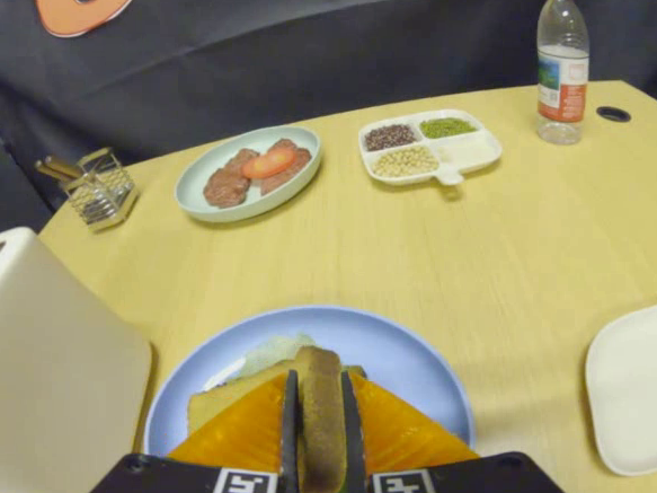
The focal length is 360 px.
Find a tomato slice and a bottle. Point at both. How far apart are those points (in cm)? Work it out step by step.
Tomato slice: at (274, 160), depth ≈ 45.0 cm
Bottle: at (560, 21), depth ≈ 28.5 cm
Difference in the image plane ≈ 36.9 cm
Depth difference = 45.0 − 28.5 = 16.5 cm
Total distance = √(difference in the image plane² + depth difference²) = √(36.9² + 16.5²) = 40.4 cm
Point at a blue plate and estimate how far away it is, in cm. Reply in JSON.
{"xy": [370, 341], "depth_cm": 22.3}
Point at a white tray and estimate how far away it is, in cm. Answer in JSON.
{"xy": [464, 151], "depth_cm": 39.8}
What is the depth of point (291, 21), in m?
0.589
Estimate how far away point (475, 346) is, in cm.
22.2
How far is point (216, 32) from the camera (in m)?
0.589
